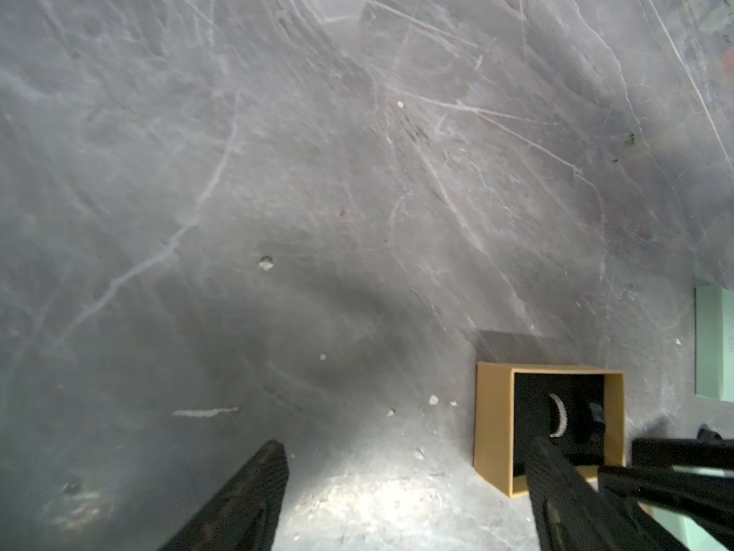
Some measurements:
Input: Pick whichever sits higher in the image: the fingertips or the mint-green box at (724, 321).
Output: The mint-green box at (724, 321).
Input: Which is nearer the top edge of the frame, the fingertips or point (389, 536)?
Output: The fingertips.
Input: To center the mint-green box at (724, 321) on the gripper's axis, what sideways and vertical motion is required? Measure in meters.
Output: Right 0.232 m, then down 0.050 m.
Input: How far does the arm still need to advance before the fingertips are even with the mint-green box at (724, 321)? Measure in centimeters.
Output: 13.6 cm.
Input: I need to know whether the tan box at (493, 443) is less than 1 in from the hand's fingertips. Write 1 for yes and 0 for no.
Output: 0
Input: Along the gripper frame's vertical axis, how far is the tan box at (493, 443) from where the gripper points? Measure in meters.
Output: Down 0.039 m.
